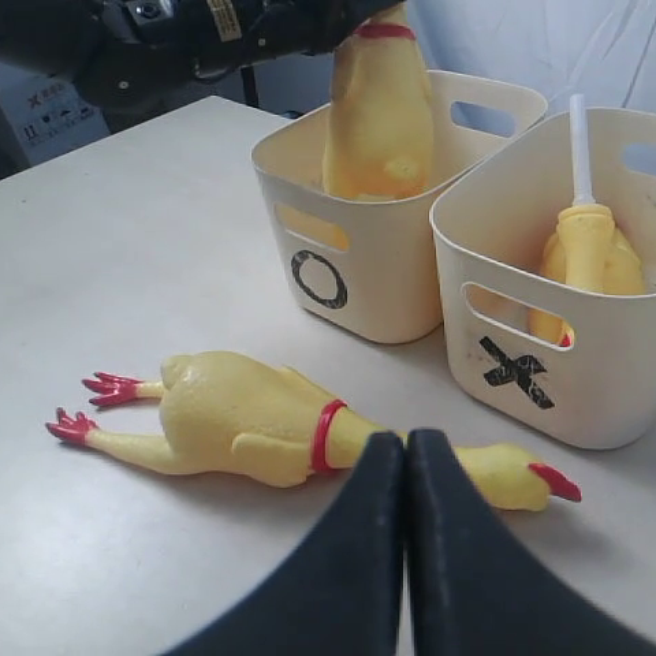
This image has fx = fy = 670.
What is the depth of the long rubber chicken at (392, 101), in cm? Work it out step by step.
Real size ≈ 7.4 cm
Edges: (331, 101), (429, 101)
Size in the image = 429 - 331 = 98 px
Distance from the camera = focal length × real size / size in the image = 670 × 7.4 / 98 = 50.6 cm
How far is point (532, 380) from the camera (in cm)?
43.8
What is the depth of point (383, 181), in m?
0.503
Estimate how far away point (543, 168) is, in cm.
56.2
